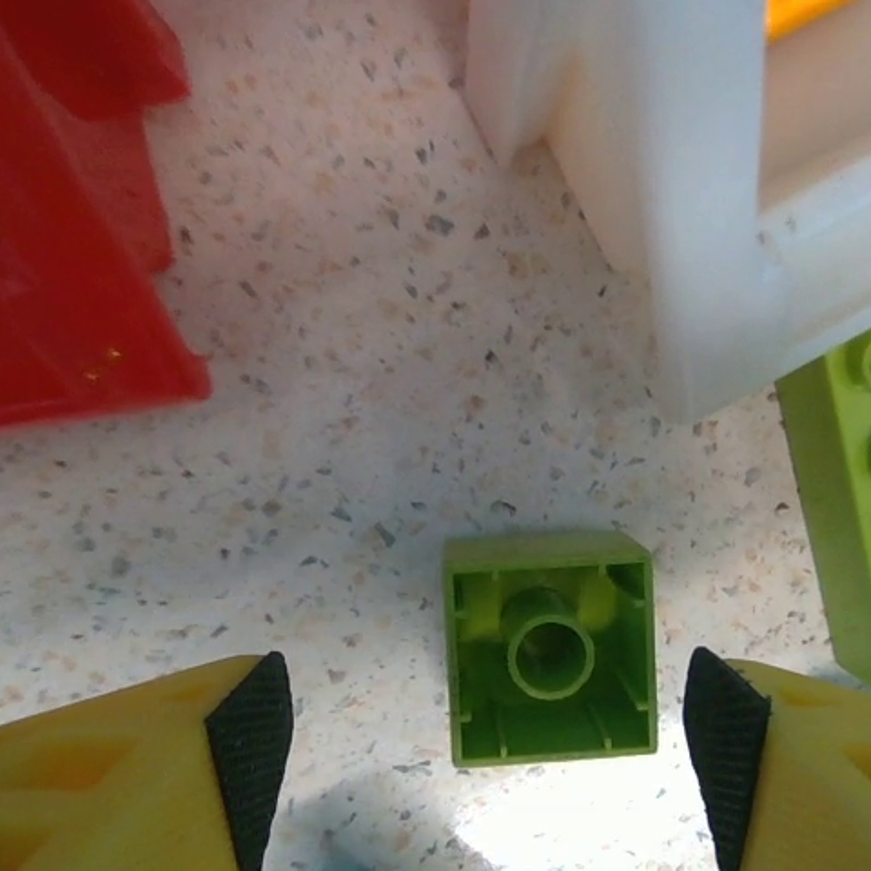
best vertical move in the frame to get closer to the white container near column 717, row 164: up
Pushing the white container near column 717, row 164 to the small green lego near column 548, row 648 moves it, in depth from the camera, farther
To place the red container near column 28, row 273 at the small green lego near column 548, row 648, the robot would have to move it horizontally to the right in the image.
from the camera's view, the small green lego near column 548, row 648 is, relative to the white container near column 717, row 164, on the left.
Considering only the image's vertical axis, the way the red container near column 28, row 273 lies from the small green lego near column 548, row 648 is up.
the red container near column 28, row 273 is the destination; in depth from the camera, the small green lego near column 548, row 648 goes closer
